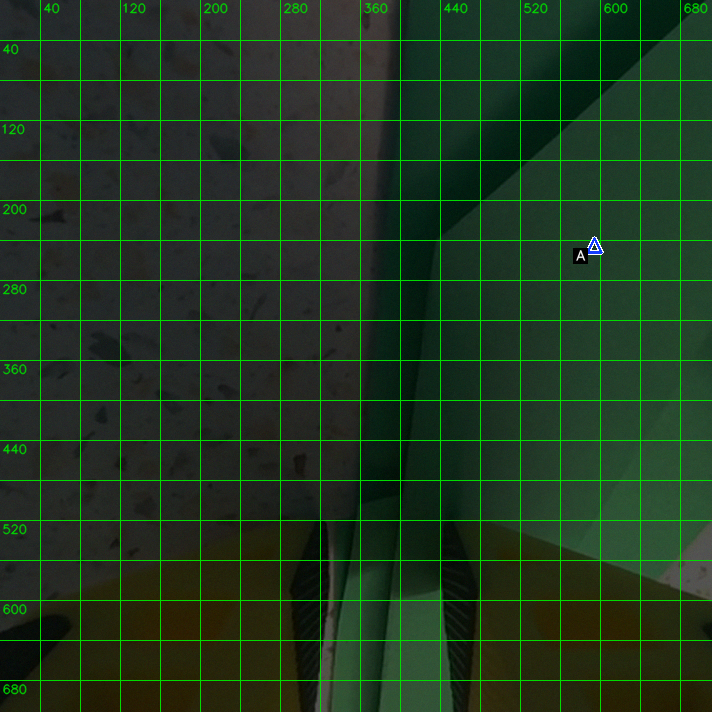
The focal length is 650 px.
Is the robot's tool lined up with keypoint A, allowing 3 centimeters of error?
no
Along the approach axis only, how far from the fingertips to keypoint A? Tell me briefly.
About 1.9 centimeters along the axis.
